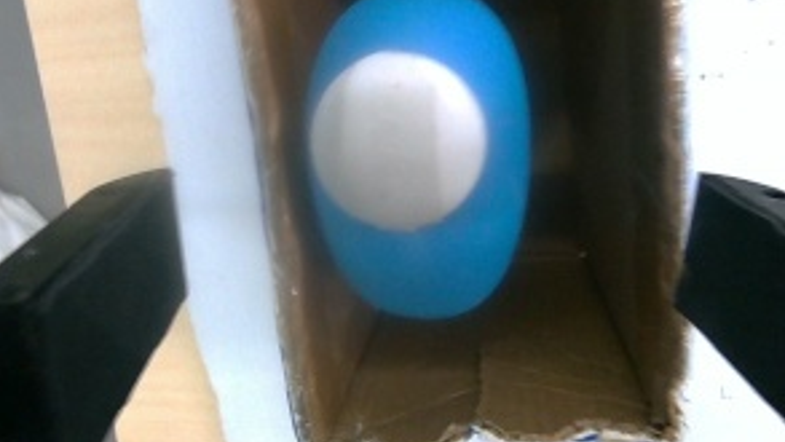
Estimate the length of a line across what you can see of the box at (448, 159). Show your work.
Actual size ≈ 9.7 cm
Opposite edges: (260, 160), (680, 158)
Size in pixels = √((680 − 260)² + (160 − 158)²) = 420 px
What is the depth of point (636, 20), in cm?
14.2
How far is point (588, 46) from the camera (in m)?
0.205
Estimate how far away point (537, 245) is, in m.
0.279
